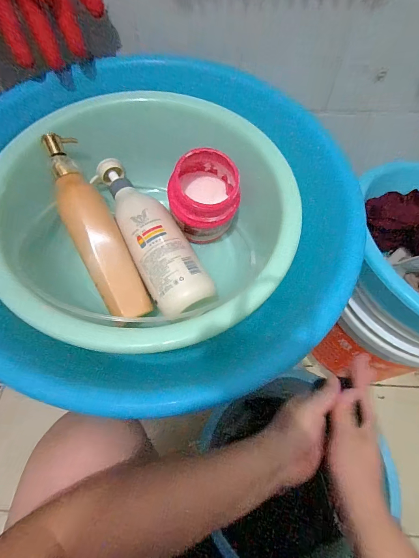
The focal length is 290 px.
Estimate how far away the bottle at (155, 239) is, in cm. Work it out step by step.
Opposite edges: (107, 158), (191, 306)
Physical span ≈ 23.0 cm
Apparent span = sqrt((191 - 107)^2 + (306 - 158)^2) = 170 px
Distance from the camera = focal length * physical span / apparent span = 290 * 23.0 / 170 = 39.2 cm
